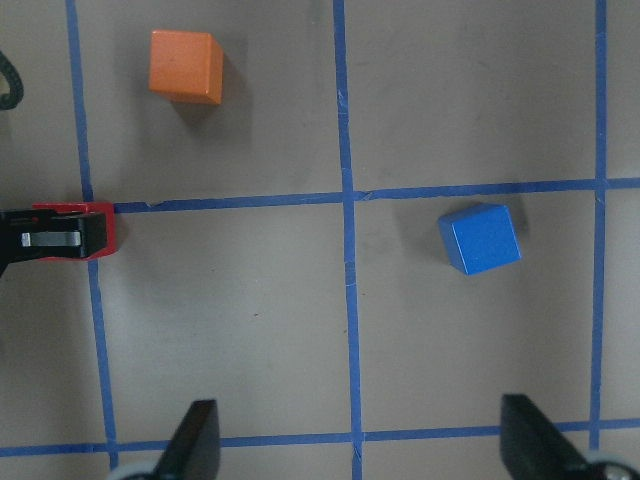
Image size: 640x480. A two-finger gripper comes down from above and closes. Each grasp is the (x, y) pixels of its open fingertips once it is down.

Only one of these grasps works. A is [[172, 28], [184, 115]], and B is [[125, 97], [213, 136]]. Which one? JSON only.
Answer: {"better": "A", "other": "slips"}

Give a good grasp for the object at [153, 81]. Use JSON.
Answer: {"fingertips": [[147, 50], [233, 95]]}

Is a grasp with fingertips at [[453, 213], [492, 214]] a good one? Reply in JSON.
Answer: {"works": false, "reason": "too_narrow"}

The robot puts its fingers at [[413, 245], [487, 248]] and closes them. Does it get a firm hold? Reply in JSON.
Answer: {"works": false, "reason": "finger_hits_object"}

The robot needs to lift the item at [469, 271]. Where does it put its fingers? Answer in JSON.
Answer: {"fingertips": [[430, 236], [518, 239]]}

